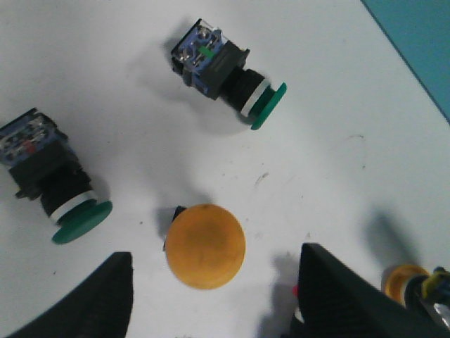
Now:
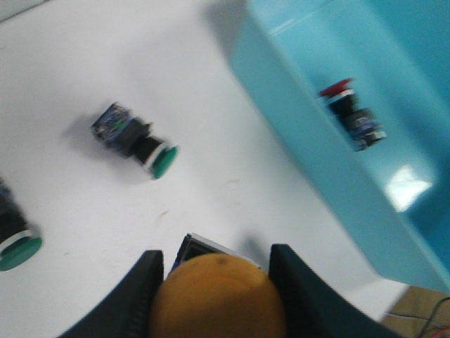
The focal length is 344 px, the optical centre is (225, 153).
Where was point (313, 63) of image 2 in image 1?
out of view
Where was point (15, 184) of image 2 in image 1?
[71, 128]
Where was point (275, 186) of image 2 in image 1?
[415, 145]
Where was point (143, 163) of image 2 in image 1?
[240, 105]
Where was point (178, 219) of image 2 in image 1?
[283, 184]
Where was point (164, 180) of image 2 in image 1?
[265, 130]
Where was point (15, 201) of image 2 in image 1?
[74, 150]
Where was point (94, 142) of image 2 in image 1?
[173, 75]
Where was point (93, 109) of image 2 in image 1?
[169, 28]
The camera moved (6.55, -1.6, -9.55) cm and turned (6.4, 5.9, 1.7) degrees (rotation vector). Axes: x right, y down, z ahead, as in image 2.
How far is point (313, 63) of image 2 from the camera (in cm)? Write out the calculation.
Match in image 1: out of view, so can't triangulate
Depth by eye ≈ 41.4 cm
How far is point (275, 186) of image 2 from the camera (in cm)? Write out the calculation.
Match in image 1: (415, 145)
Lens distortion: small
Without the rotation = (415, 145) rotated by (-6.4, -5.9, -1.7) degrees = (372, 178)
Parallax in x = 372 − 275 = 97 px
Pixels from centre = 372 − 225 = 147 px
Depth = (focal length × move right − pixels from centre × move ahead) / parallax = (344 × 6.55 − 147 × (-9.55)) / 97 = (2253.2 − (-1403.85)) / 97 = 3657.05 / 97 = 37.7 cm
